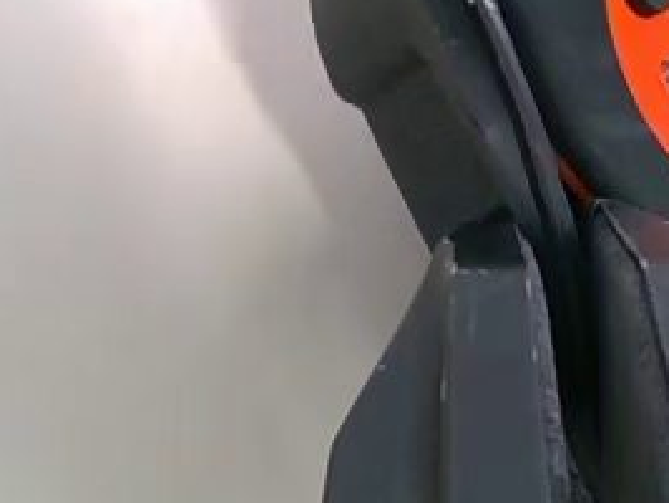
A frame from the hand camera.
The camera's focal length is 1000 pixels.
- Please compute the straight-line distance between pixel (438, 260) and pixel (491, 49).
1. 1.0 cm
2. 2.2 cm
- 2
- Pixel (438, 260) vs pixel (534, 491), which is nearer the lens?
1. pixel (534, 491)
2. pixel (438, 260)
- 1
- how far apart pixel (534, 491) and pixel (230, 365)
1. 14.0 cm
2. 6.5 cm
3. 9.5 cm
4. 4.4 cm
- 2
